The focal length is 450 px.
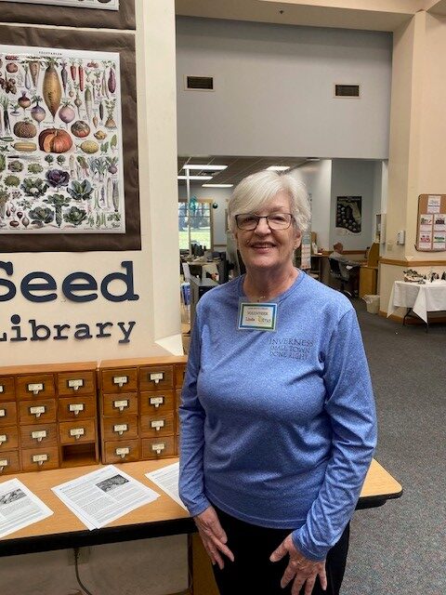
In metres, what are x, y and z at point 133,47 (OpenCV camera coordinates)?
(-0.34, -0.94, 1.68)

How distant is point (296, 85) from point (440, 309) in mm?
3732

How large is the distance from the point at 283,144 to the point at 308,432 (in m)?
6.07

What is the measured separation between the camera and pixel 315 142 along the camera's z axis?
21.7 ft

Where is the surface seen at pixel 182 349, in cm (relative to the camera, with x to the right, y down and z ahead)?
(-17, 22, 189)

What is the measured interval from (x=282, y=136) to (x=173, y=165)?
5153mm

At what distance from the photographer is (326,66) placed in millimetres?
6508

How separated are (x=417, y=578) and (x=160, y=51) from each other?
7.97ft

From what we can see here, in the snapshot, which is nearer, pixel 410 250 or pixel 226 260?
pixel 226 260

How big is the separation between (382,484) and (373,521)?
40.4 inches

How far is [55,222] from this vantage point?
5.58 feet

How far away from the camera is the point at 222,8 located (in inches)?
231

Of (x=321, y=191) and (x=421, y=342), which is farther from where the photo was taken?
(x=321, y=191)

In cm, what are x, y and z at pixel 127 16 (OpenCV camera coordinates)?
(-35, -104, 167)

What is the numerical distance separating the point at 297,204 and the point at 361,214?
34.1 feet

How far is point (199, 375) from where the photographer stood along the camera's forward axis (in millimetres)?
1155

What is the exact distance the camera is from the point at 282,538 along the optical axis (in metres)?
1.07

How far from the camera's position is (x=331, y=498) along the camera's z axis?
3.29ft

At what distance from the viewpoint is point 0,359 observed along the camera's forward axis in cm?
173

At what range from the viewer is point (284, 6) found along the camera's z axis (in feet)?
19.2

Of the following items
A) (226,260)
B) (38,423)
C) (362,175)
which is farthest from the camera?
(362,175)

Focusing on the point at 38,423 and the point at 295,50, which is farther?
the point at 295,50

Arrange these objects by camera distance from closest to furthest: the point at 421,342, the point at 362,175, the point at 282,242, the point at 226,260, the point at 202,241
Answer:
the point at 282,242, the point at 226,260, the point at 421,342, the point at 362,175, the point at 202,241
